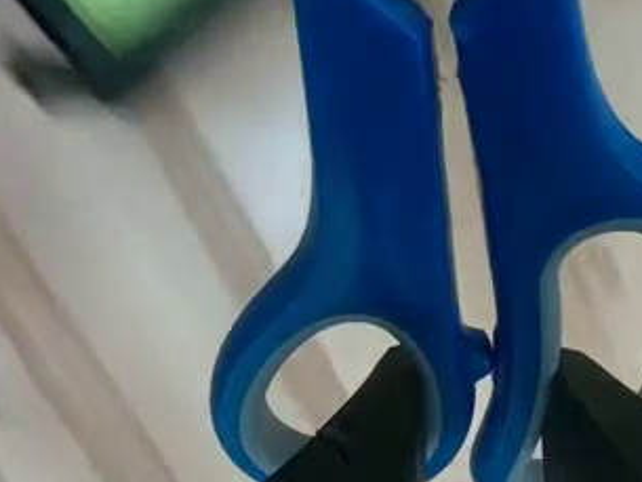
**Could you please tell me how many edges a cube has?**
A cube has twelve edges.

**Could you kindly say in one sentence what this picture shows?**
The picture shows a close-up of blue scissor handles on a pale, striped surface, with dark gripper fingers at the bottom.

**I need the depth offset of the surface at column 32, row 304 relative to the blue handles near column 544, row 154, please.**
The surface at column 32, row 304 is farther by 176 millimetres.

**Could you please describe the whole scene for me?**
A pair of blue scissor handles fills much of the view, lying over a pale surface with light brown stripes. Two dark gripper fingers reach in from the bottom edge, over the finger loops. At the top left there is a blurry object with a bright green area and a dark border.

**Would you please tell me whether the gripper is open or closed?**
It appears open.

